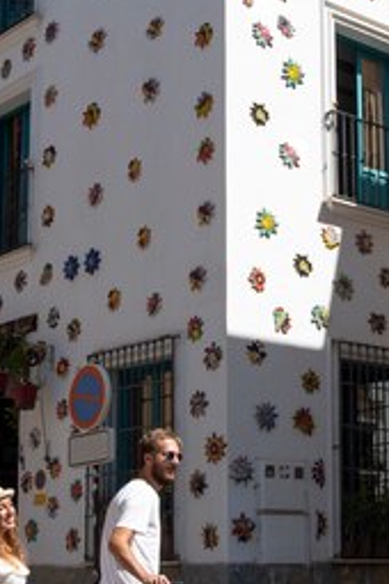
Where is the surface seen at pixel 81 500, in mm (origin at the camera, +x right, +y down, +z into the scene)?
(-1138, 2084, 16234)

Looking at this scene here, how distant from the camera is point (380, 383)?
16.1 meters

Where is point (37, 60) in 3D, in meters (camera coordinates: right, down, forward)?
(-1.78, -2.62, 17.92)

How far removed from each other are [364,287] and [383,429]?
4.77 ft

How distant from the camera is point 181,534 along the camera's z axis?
47.5ft

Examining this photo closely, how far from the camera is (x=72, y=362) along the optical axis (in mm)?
16478

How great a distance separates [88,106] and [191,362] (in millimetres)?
3570

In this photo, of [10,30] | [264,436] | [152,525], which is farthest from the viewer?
[10,30]

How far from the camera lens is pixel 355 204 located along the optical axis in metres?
15.7

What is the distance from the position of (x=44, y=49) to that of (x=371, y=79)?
147 inches

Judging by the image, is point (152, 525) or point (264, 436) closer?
point (152, 525)

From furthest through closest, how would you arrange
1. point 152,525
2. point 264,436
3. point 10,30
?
point 10,30, point 264,436, point 152,525

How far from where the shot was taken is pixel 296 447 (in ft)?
48.5

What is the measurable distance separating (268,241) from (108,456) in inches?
122

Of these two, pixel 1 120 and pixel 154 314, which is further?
pixel 1 120

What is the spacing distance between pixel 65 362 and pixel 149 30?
3.55 metres

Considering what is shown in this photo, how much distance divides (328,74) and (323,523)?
4382 mm

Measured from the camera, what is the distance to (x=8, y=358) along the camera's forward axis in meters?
17.1

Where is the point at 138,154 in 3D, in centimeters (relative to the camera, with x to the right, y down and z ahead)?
(-56, -137, 1580)

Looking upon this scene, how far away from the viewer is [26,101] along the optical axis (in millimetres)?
18414

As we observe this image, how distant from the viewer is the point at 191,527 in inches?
567

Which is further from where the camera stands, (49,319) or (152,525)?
(49,319)

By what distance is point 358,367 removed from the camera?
622 inches
